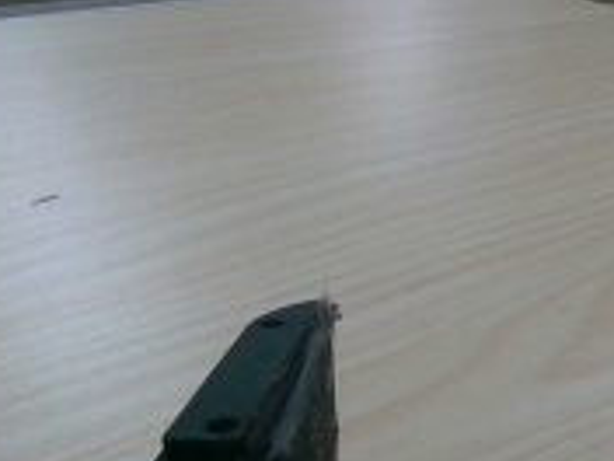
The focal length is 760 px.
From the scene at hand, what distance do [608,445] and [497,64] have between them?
0.812 feet

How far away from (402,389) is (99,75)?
9.36 inches

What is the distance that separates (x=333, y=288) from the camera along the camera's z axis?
224mm

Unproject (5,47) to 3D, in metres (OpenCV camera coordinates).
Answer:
(-0.137, -0.084, 0.399)

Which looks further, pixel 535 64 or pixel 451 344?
pixel 535 64

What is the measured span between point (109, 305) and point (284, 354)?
0.481 ft

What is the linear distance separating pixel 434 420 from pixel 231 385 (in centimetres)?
10.9

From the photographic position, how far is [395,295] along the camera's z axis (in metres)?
0.220

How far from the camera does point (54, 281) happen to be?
0.234 meters

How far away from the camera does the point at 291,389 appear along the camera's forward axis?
0.268 ft

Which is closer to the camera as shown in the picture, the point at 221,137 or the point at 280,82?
the point at 221,137

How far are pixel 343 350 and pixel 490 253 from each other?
0.210 feet

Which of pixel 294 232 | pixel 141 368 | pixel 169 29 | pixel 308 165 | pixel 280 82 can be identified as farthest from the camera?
pixel 169 29

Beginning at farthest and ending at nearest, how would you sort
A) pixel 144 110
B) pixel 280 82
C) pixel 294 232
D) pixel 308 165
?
1. pixel 280 82
2. pixel 144 110
3. pixel 308 165
4. pixel 294 232

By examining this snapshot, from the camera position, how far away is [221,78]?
1.184 ft

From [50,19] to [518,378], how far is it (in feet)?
1.103

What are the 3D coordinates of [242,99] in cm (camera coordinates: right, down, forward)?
(-2.5, -5.5, 34.1)

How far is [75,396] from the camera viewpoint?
19.3 cm

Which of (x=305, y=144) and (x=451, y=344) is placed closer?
(x=451, y=344)

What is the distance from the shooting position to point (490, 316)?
0.209 meters

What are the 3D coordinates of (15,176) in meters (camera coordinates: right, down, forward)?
(-0.097, -0.017, 0.289)

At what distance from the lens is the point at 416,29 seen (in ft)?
1.380

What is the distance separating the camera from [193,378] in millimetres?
195
